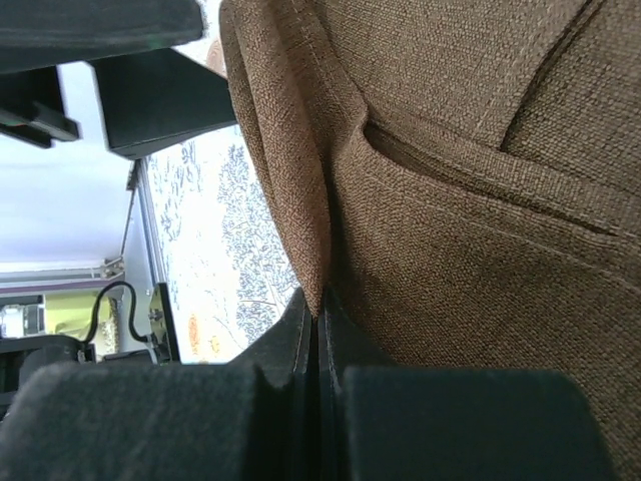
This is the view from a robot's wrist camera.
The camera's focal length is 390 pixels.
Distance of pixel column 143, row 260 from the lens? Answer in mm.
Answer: It's roughly 536 mm from the lens.
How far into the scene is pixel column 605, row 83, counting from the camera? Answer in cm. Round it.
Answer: Roughly 8 cm from the viewpoint.
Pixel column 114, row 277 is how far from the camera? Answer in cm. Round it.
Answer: Approximately 71 cm.
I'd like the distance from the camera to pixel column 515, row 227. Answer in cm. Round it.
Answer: Close to 10 cm.
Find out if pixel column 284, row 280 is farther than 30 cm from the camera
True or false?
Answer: False.
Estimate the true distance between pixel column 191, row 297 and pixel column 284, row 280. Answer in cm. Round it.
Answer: About 17 cm apart.
